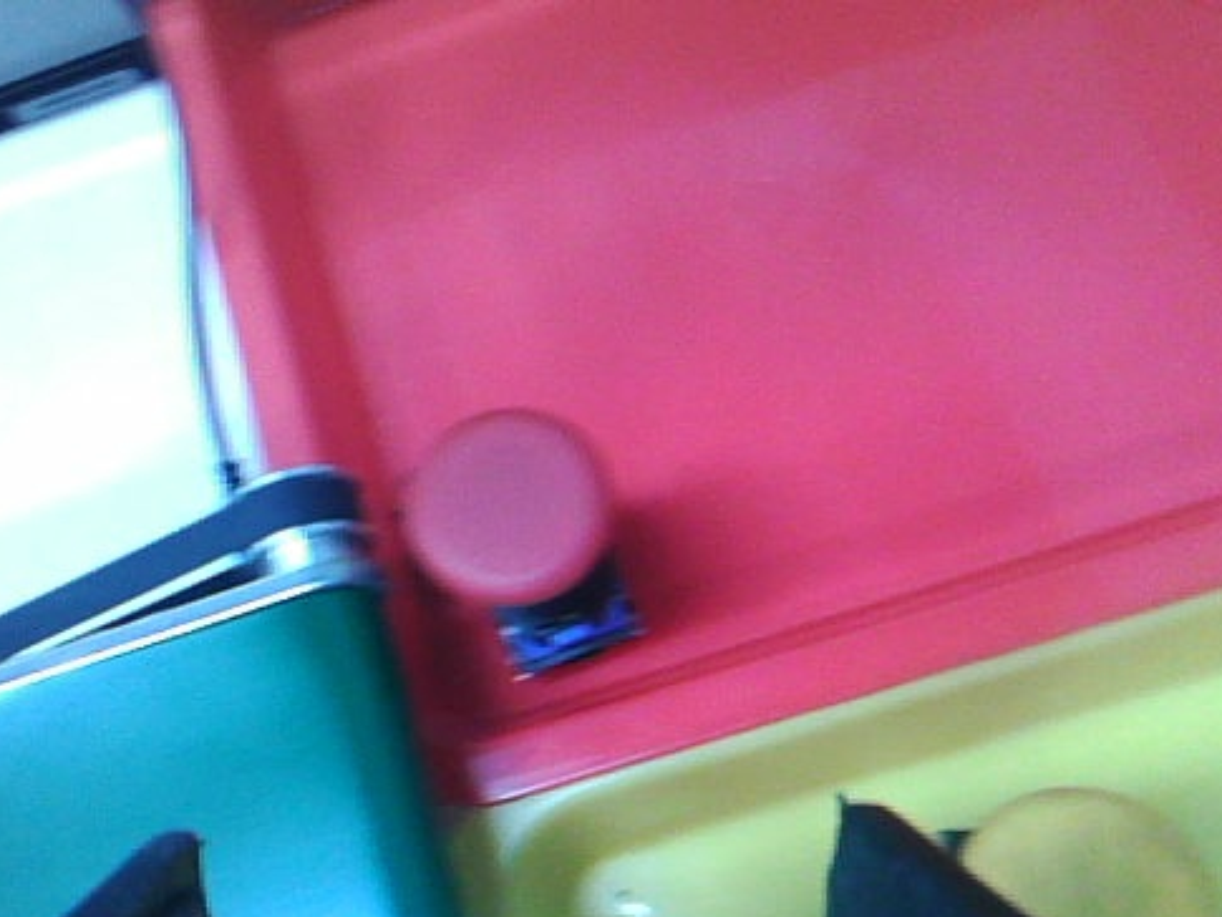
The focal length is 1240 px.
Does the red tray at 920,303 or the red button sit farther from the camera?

red tray

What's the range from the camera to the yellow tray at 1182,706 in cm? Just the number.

27.1

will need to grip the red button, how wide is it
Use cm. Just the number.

3.8

